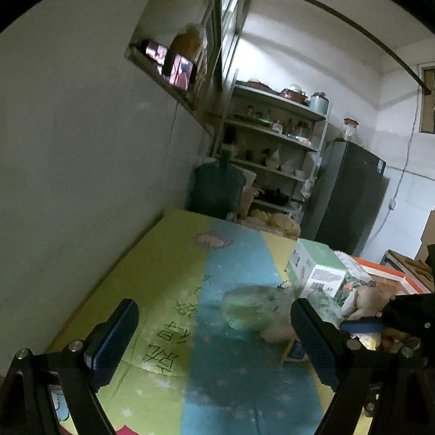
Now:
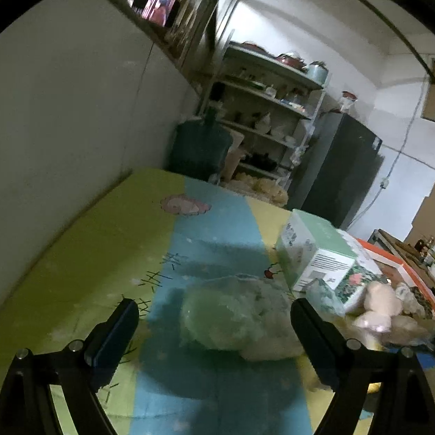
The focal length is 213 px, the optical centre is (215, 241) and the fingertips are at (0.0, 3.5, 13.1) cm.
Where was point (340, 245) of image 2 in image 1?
[334, 262]
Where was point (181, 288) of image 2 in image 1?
[217, 297]
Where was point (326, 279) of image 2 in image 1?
[325, 289]
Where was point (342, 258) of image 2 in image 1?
[336, 271]
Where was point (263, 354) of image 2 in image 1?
[278, 335]
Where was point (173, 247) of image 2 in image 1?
[208, 271]
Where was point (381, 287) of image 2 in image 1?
[368, 289]
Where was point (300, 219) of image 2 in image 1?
[302, 245]
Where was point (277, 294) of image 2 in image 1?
[286, 297]
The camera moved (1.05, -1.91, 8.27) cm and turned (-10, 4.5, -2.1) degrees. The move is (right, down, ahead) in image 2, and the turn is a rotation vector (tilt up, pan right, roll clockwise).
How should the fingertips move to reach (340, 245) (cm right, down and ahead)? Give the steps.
Match in image 1: (334, 262)
Lens distortion: large, but it mostly cancels out here
Corrected for the turn = (334, 262) rotated by (10, -4.5, 2.1) degrees = (312, 228)
Disparity in x = 312 - 340 = -28 px
Pixels from centre = 312 - 215 = 97 px
Depth = (focal length · move right - pixels from centre · move ahead) / disparity = (213 · 1.05 - 97 · 8.27) / (-28) = (223.65 - 802.19) / (-28) = -578.54 / (-28) = 20.7 cm
Right of the camera ≈ 13.8 cm
Down from the camera ≈ 0.5 cm
From the fingertips = (right, down, depth) - fingertips = (13.8, 0.5, 20.7) - (0.0, 3.5, 13.1) = (13.8, -3.0, 7.6) cm
If I closed now, would that point be between the fingertips? no
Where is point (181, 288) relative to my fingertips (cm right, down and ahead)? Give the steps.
Match in image 1: (217, 297)
Lens distortion: small
Corrected for the turn = (217, 297) rotated by (10, -4.5, 2.1) degrees = (199, 258)
Disparity in y = 258 - 288 = -30 px
Pixels from centre = 258 - 241 = 17 px
Depth = (focal length · move down - pixels from centre · move ahead) / disparity = (213 · (-1.91) - 17 · 8.27) / (-30) = (-406.83 - 140.59) / (-30) = -547.42 / (-30) = 18.2 cm
Right of the camera = (x - centre x) · depth / focal length = (181 - 215) · 18.2 / 213 = -2.9 cm
Down from the camera = (y - centre y) · depth / focal length = (288 - 241) · 18.2 / 213 = 4.0 cm
From the fingertips = (right, down, depth) - fingertips = (-2.9, 4.0, 18.2) - (0.0, 3.5, 13.1) = (-2.9, 0.5, 5.1) cm
If I closed now, would that point be between the fingertips? no
